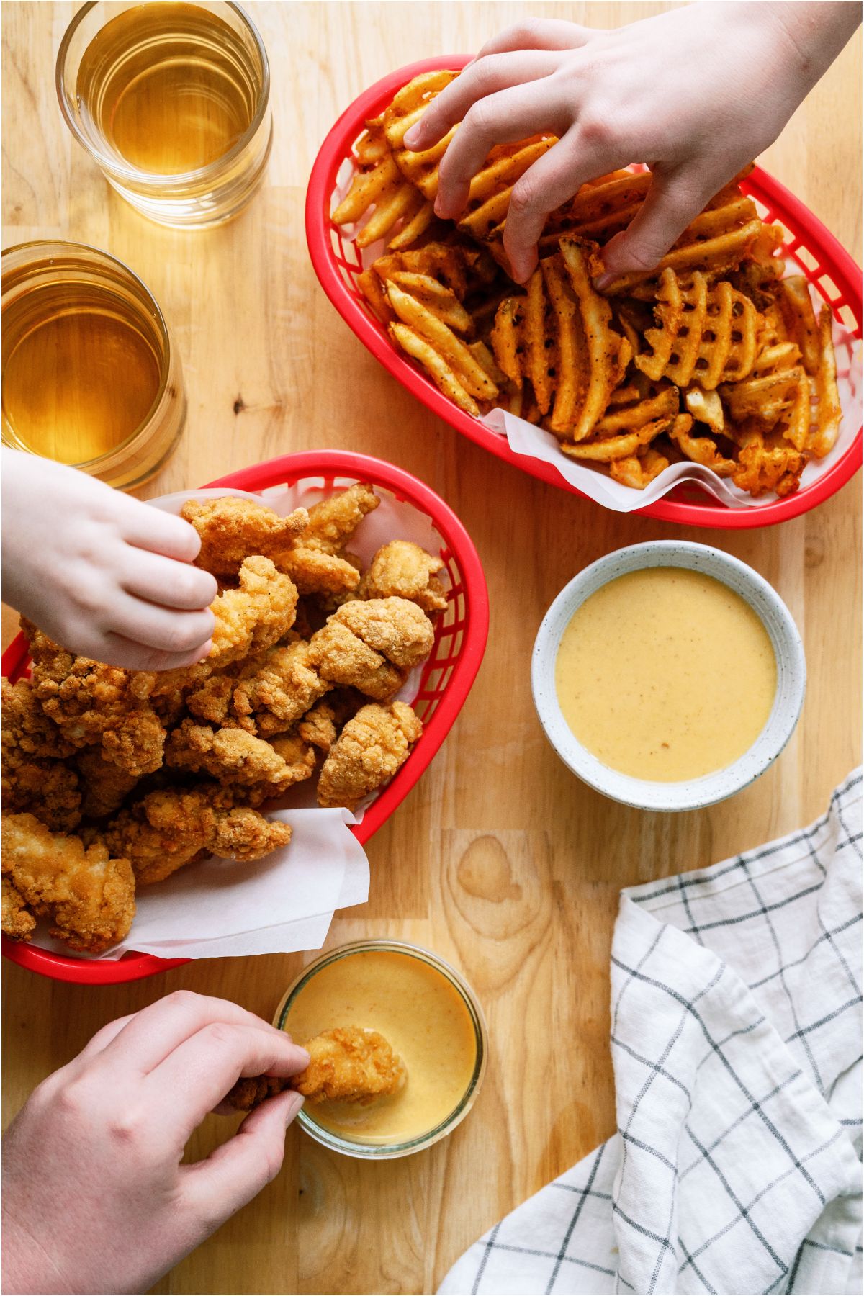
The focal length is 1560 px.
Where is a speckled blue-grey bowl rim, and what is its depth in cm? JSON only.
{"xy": [716, 675], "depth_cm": 65.6}
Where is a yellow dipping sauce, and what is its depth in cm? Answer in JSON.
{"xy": [666, 674], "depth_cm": 65.4}
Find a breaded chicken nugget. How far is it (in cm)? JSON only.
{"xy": [367, 753], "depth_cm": 61.7}
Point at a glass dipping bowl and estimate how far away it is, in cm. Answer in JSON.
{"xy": [470, 1088], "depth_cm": 66.3}
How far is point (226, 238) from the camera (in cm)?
70.1
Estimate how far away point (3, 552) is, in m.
0.530
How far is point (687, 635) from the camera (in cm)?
65.9
